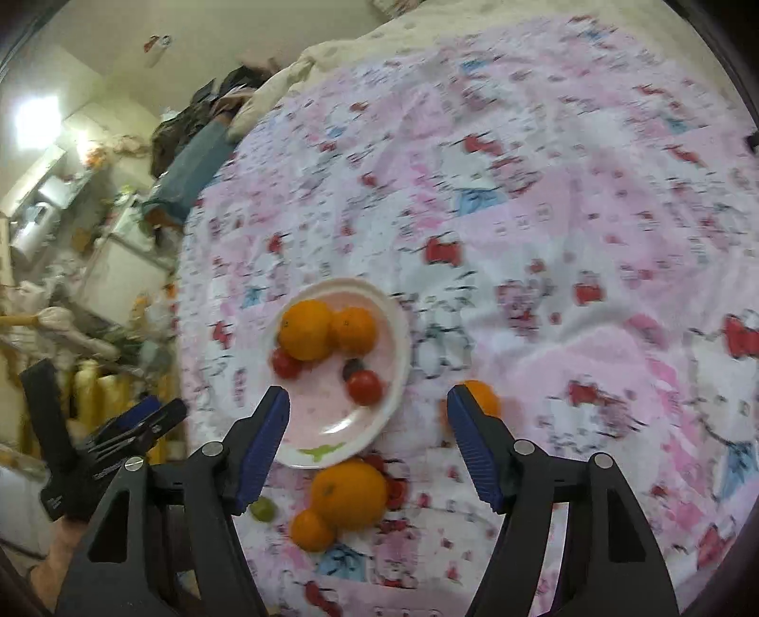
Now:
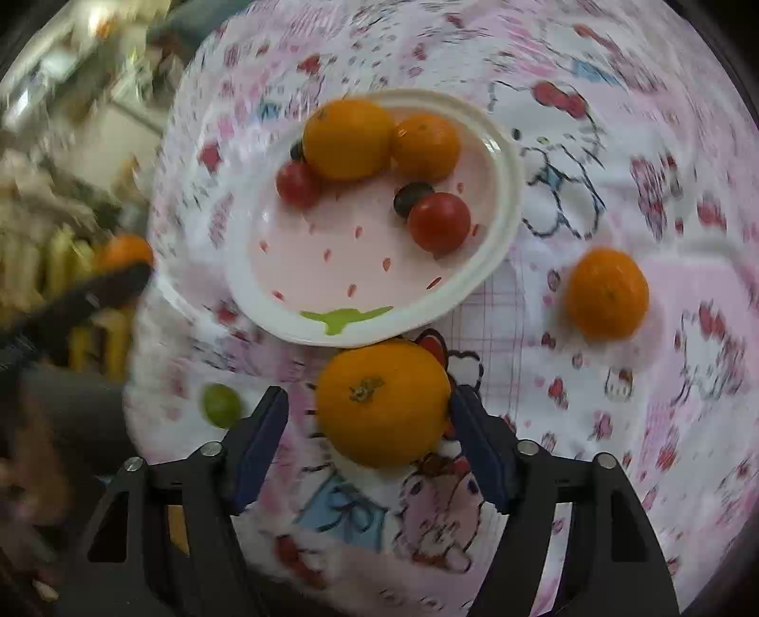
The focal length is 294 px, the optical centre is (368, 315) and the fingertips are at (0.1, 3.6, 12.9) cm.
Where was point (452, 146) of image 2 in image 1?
[369, 330]
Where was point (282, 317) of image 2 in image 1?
[288, 453]
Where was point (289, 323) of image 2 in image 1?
[292, 457]
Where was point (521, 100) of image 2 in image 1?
[417, 262]
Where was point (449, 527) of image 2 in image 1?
[400, 561]
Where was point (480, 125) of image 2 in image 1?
[386, 305]
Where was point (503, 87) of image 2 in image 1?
[405, 253]
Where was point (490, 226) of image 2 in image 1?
[394, 383]
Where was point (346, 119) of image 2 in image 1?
[300, 325]
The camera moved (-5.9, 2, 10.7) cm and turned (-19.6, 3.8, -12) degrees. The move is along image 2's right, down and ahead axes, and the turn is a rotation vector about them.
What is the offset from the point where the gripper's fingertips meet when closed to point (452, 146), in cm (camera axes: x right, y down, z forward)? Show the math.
In image 1: (369, 330)
Lens distortion: too large to triangulate
Depth: about 14.5 cm
Right of the camera: about 4.9 cm
Down from the camera: about -9.9 cm
Offset = (right, down, depth) - fingertips = (4.9, -9.9, 14.5) - (0.1, 3.6, 12.9) = (4.8, -13.5, 1.6) cm
Between the fingers? no
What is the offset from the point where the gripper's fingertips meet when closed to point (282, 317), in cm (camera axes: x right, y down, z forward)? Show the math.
In image 1: (288, 453)
Lens distortion: too large to triangulate
Depth: about 15.5 cm
Right of the camera: about -4.7 cm
Down from the camera: about 0.1 cm
Offset = (right, down, depth) - fingertips = (-4.7, 0.1, 15.5) - (0.1, 3.6, 12.9) = (-4.8, -3.5, 2.6) cm
Between the fingers? no
